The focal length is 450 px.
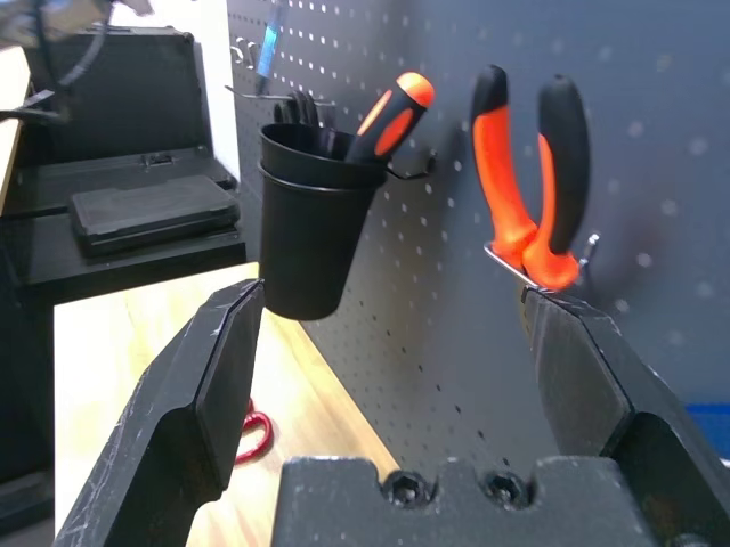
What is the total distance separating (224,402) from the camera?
91 mm

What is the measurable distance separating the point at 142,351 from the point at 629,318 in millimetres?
533

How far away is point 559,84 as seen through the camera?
0.496ft

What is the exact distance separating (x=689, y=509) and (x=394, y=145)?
226 millimetres

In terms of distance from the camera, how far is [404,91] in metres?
0.25

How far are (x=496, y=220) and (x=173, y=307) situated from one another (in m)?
0.54

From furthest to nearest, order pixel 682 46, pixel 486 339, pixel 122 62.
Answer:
pixel 122 62, pixel 486 339, pixel 682 46

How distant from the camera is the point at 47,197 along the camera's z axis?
116.2 centimetres

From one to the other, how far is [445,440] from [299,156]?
0.813 feet

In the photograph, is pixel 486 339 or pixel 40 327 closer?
pixel 486 339

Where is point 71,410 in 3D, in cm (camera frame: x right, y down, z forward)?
(-30.1, 14.7, 47.5)

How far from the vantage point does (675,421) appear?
0.07 metres

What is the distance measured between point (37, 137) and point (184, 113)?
16.99 inches

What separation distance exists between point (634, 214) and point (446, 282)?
0.14 meters

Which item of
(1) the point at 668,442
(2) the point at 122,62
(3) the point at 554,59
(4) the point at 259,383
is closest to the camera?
(1) the point at 668,442

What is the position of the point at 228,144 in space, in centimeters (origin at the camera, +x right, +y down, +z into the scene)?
(-39.6, -39.1, 139.8)

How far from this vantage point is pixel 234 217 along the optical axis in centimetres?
106.4

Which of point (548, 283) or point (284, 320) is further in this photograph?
point (284, 320)

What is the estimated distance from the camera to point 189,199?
1.05 m

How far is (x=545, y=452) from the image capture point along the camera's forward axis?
10.49 inches

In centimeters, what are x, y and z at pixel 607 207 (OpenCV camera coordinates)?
(11.2, -2.8, 20.3)

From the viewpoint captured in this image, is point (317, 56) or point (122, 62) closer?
point (317, 56)

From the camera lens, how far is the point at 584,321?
0.10 meters
